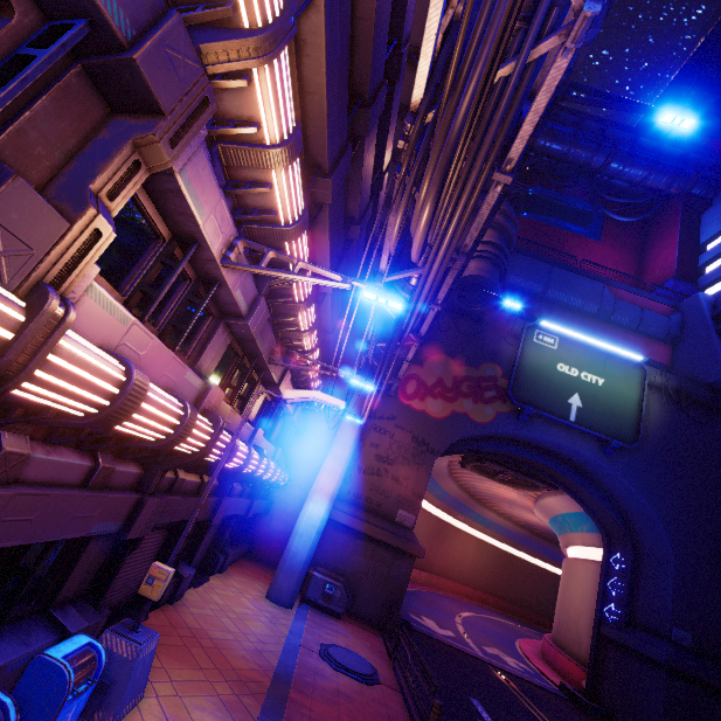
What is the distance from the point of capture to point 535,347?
23.0m

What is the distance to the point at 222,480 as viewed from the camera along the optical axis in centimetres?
1207

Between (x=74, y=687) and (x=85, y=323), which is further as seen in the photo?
(x=74, y=687)

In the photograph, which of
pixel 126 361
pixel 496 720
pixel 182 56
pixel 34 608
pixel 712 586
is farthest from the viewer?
pixel 712 586

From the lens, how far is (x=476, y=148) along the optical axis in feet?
19.8

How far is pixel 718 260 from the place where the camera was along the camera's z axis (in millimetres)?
32032

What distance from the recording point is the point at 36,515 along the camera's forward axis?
462 centimetres

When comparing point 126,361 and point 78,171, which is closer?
point 78,171

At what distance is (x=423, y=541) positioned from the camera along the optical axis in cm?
4415

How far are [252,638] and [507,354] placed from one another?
63.9ft

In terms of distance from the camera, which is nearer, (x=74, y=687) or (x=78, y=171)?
(x=78, y=171)

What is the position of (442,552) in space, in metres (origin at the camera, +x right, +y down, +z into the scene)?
(10.34, 24.34, 47.82)

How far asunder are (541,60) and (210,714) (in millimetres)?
12568

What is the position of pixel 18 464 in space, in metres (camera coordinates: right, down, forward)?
(-3.98, 1.21, 4.30)

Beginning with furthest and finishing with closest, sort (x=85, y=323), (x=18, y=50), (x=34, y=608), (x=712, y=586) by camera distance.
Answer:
(x=712, y=586)
(x=34, y=608)
(x=85, y=323)
(x=18, y=50)

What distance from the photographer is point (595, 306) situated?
88.1 feet

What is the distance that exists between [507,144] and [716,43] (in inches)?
2940

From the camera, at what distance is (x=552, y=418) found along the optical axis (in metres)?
21.6

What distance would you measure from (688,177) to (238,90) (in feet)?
158

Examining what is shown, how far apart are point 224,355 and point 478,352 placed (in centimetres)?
1734

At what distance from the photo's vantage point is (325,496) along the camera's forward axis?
16.5m

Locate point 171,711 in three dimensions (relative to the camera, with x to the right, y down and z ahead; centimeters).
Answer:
(-334, 618, 659)

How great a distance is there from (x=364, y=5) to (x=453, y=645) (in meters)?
27.7
